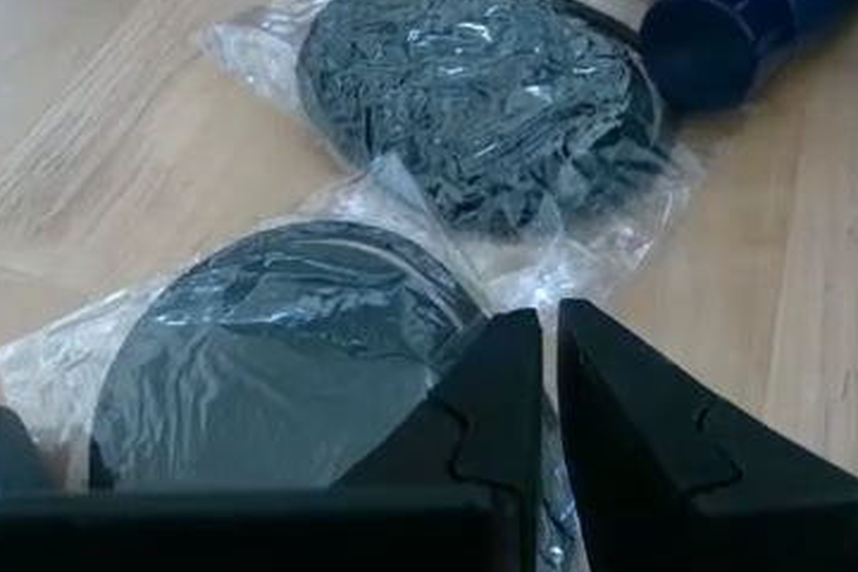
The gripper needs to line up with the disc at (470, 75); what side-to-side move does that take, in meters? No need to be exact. 0.01 to the left
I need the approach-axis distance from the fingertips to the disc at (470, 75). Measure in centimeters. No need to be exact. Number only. 9
